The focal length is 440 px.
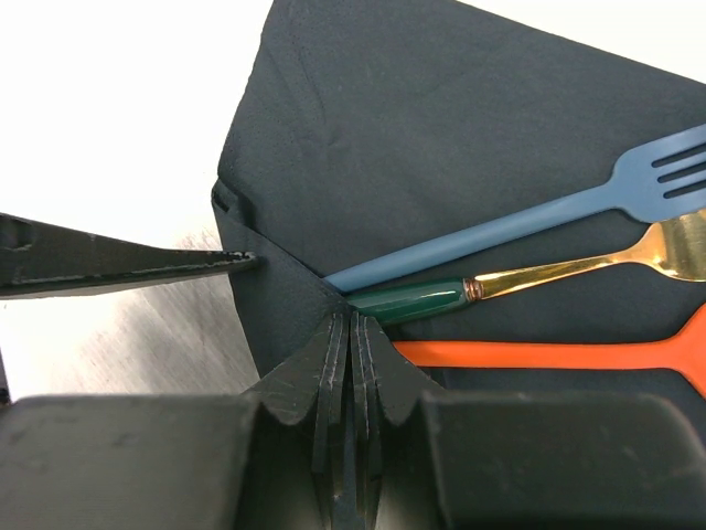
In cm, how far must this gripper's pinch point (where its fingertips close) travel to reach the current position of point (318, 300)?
1.4

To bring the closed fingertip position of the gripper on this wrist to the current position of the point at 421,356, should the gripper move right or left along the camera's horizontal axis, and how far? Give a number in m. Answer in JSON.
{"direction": "right", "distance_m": 0.028}

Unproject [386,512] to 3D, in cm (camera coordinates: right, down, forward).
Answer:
(0.5, 3.8, 6.6)

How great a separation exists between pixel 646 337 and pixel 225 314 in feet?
0.50

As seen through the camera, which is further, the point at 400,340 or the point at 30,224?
the point at 400,340

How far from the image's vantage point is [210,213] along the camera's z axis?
183 mm

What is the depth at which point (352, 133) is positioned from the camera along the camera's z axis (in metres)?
0.16

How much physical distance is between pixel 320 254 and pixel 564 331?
3.48 inches

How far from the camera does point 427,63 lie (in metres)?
0.15

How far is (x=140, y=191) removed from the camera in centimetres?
19.5

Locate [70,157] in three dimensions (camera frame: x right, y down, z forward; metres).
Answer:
(-0.137, -0.052, 0.209)

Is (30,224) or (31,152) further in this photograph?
(31,152)

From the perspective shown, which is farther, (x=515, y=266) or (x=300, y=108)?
(x=300, y=108)

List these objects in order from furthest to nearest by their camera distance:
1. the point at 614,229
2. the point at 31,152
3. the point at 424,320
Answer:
the point at 31,152
the point at 424,320
the point at 614,229

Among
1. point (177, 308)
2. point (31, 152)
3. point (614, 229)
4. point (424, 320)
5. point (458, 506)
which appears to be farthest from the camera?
point (31, 152)

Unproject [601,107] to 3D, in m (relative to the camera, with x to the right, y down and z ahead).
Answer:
(0.076, -0.047, 0.131)

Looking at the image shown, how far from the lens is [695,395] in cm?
12.8

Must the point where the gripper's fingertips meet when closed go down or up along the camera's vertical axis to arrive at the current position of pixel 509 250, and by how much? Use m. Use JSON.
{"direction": "up", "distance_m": 0.023}

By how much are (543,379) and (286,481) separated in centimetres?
11.5

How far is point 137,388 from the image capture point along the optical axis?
20.7 centimetres

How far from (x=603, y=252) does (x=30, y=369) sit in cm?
27.7

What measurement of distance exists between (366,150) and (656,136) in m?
0.09

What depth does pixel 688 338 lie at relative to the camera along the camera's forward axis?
124mm

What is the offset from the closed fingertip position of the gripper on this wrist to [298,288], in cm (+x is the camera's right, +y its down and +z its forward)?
(-1.7, -0.9, 1.4)

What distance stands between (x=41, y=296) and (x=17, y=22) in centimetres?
18.8

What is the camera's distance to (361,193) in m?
0.16

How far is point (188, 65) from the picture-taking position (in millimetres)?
181
